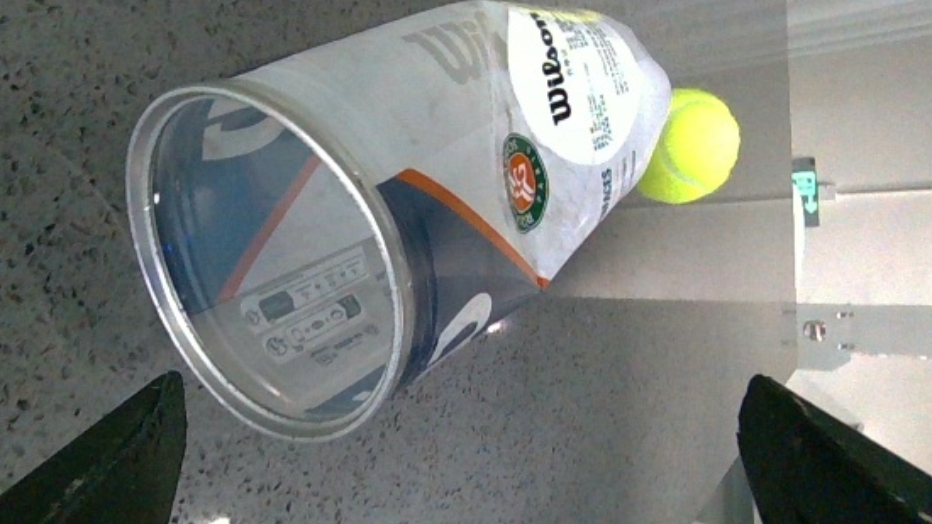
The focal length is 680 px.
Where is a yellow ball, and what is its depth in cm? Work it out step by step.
Pixel: (693, 158)
Edges: (675, 202), (716, 98)
Apparent size = √((716 - 675)² + (202 - 98)²) = 112 px
Actual size ≈ 6.4 cm
Depth = focal length × actual size / apparent size = 680 × 6.4 / 112 = 38.9 cm
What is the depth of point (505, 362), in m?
0.306
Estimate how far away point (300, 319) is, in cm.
17.7
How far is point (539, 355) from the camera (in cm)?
33.4
